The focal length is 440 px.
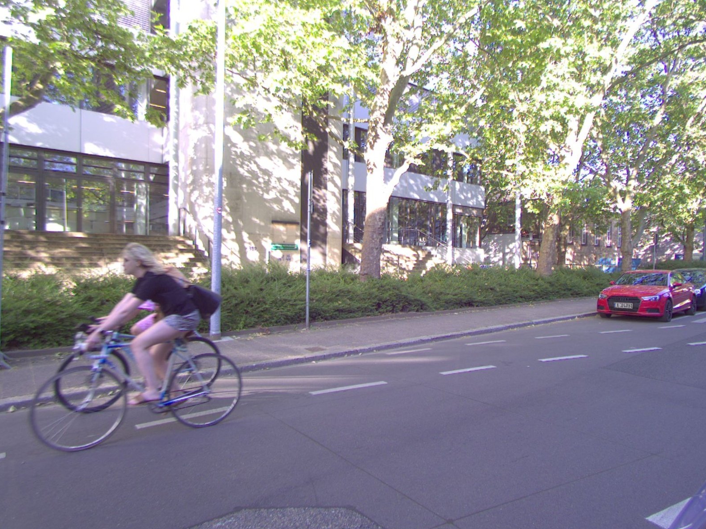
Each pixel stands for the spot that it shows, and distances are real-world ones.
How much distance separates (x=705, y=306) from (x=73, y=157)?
24.8 meters

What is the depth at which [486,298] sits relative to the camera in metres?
13.5

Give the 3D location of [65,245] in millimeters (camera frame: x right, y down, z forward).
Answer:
(-8564, -542, 13478)

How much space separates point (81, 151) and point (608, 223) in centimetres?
4633

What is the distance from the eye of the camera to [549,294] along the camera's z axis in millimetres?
15790

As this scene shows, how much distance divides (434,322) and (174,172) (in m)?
11.3

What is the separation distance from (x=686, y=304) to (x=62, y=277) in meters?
15.7

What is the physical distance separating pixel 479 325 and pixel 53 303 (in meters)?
8.36

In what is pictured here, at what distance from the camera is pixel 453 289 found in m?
12.8

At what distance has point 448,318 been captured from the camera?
435 inches

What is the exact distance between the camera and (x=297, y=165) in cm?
1847

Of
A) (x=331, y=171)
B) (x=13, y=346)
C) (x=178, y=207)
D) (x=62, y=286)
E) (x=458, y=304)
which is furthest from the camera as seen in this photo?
(x=331, y=171)

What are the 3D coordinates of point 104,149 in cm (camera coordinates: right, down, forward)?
(-1021, -457, 1848)

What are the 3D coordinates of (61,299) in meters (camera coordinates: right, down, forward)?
(-4.73, 0.55, 7.34)

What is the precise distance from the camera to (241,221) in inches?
670

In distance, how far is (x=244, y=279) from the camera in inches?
408

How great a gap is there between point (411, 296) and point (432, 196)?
796 inches

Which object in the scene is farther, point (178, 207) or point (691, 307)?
point (178, 207)

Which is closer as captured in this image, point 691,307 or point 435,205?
point 691,307

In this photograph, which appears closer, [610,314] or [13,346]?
[13,346]

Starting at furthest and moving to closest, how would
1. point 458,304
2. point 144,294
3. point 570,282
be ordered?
point 570,282 > point 458,304 > point 144,294

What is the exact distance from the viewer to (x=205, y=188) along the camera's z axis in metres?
16.7

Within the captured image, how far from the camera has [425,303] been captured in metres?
11.9
